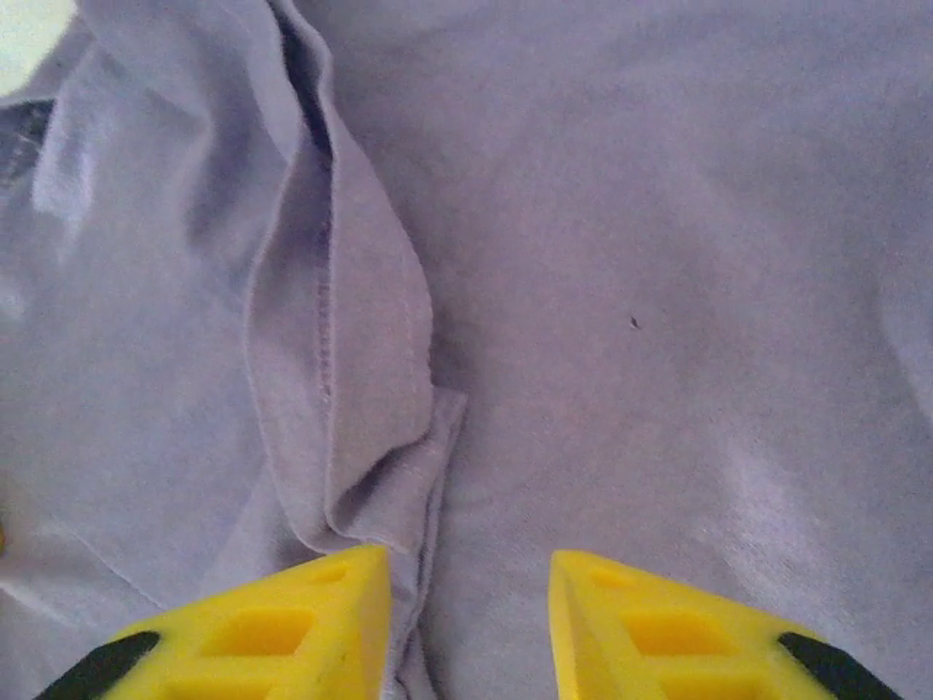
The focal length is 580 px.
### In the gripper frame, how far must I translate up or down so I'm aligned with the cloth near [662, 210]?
2.0 in up

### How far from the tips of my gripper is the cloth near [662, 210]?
3.1 in

